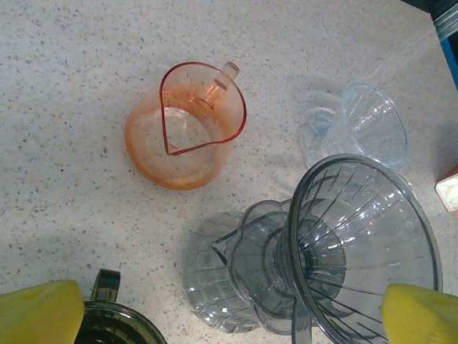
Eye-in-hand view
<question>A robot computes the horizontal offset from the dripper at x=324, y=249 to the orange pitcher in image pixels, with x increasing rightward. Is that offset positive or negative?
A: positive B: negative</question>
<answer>B</answer>
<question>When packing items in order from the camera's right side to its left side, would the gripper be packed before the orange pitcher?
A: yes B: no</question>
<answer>A</answer>
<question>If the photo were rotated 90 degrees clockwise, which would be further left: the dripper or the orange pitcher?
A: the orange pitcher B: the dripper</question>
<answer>B</answer>
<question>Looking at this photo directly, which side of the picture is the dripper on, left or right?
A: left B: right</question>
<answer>B</answer>
